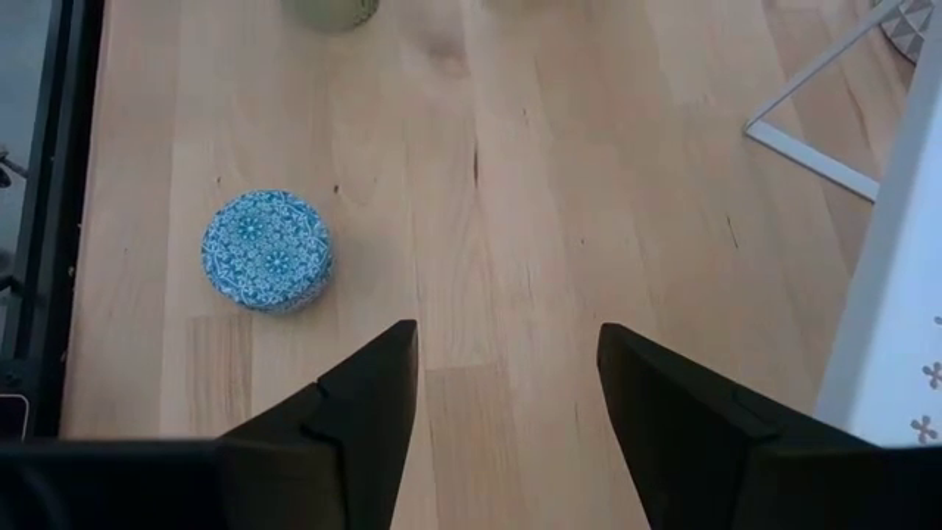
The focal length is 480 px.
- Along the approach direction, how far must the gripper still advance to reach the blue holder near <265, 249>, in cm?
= 13
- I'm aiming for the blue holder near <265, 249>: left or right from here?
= left
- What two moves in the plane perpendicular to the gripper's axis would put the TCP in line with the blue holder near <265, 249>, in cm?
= left: 11 and down: 2
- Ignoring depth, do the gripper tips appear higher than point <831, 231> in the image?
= no
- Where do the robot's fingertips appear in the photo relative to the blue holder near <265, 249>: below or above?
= below
